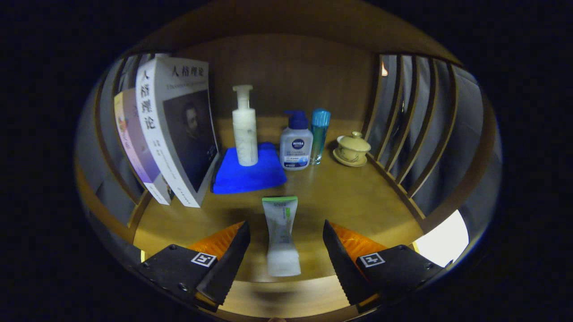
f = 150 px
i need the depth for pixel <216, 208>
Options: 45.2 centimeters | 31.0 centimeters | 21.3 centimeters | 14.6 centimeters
21.3 centimeters
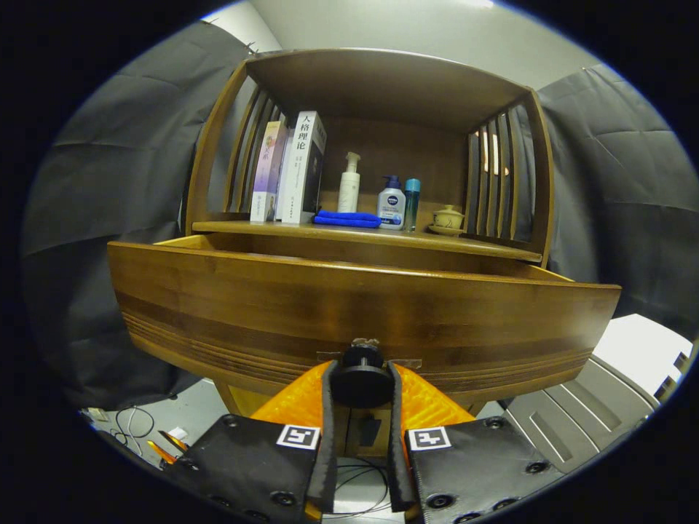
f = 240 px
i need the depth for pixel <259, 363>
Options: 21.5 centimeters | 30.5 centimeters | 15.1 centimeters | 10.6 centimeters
15.1 centimeters
